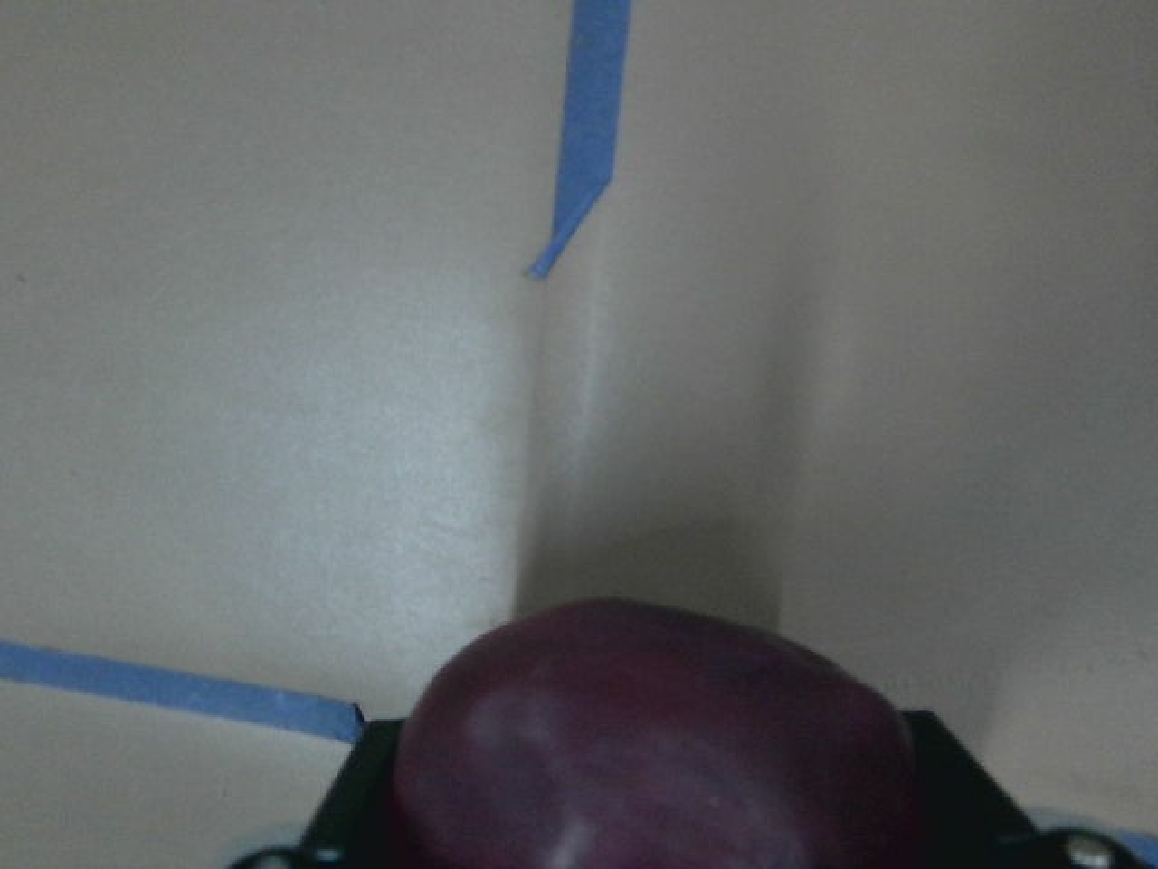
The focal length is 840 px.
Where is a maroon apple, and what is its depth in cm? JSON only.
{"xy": [601, 734], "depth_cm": 12.4}
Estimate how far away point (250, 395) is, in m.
0.171
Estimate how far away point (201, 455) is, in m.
0.176
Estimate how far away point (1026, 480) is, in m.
0.151
